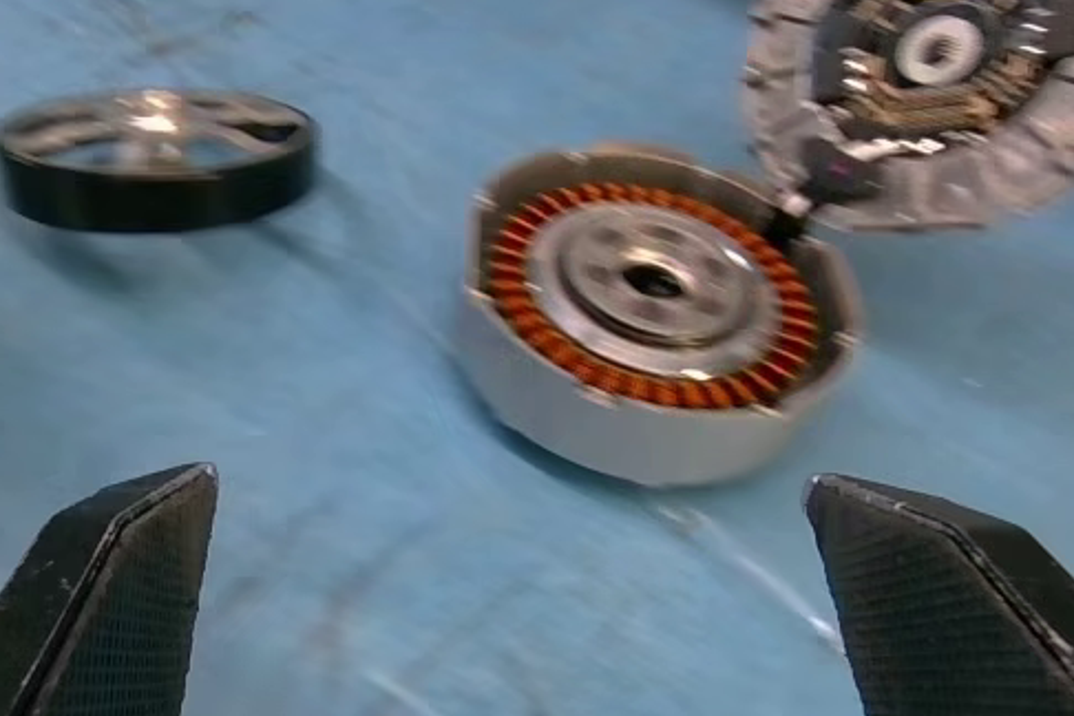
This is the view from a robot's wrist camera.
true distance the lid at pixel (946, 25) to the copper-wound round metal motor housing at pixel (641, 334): 104 mm
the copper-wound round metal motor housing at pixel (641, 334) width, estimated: 85 mm
